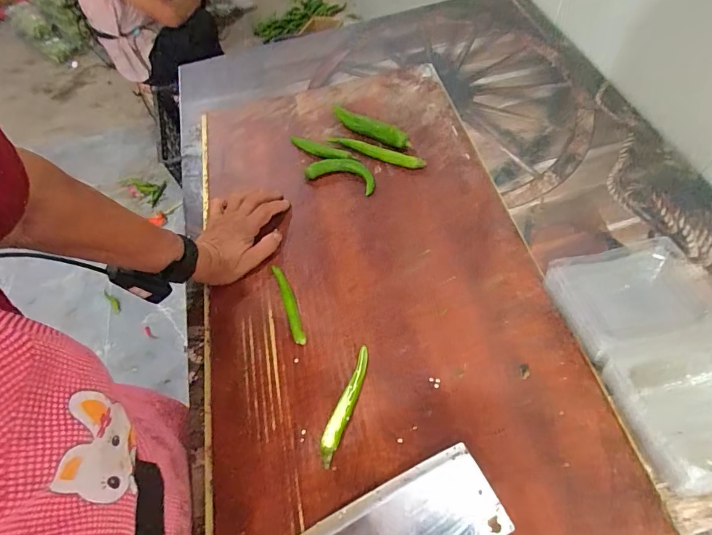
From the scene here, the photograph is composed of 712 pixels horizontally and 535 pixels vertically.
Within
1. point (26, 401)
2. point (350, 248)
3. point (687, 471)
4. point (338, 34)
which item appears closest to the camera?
point (26, 401)

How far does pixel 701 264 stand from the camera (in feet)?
1.65

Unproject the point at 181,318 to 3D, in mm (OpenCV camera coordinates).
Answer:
(-583, 170, 1392)

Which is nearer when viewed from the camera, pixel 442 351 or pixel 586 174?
pixel 442 351

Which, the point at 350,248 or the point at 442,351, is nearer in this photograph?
the point at 442,351

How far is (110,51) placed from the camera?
1608mm

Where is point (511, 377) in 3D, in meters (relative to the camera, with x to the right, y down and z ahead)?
(0.162, 0.114, 0.433)

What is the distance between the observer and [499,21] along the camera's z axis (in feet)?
2.61

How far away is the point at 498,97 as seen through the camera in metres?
0.69

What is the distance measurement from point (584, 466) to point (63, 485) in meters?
0.41

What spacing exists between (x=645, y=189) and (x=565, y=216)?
12.5 cm

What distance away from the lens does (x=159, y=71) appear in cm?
163.4

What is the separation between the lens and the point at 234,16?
7.025 ft

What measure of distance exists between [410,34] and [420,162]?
0.38 meters

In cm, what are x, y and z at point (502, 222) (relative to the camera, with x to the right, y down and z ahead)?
(19.0, -5.9, 54.0)

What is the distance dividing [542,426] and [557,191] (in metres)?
0.33

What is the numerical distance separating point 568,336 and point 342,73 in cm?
58.3

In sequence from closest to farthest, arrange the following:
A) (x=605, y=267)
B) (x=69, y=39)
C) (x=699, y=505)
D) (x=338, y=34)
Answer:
(x=699, y=505) → (x=605, y=267) → (x=338, y=34) → (x=69, y=39)

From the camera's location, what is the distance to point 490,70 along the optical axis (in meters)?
0.73

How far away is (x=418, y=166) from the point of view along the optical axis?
1.962ft

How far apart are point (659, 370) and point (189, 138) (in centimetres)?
70.5

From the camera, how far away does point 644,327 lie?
410 mm

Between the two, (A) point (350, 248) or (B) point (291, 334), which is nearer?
(B) point (291, 334)
